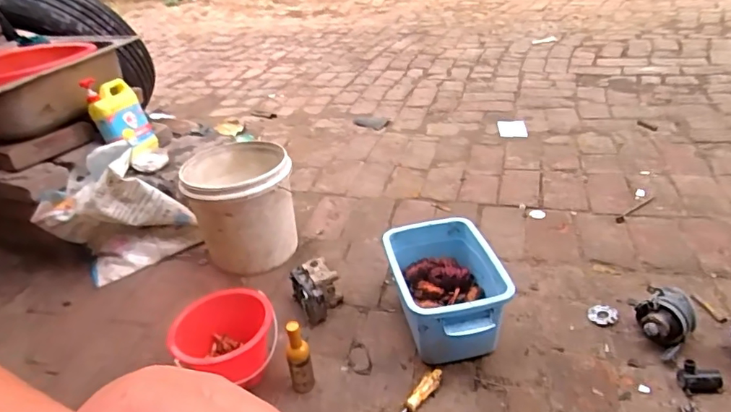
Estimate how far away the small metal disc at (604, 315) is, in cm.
98.3
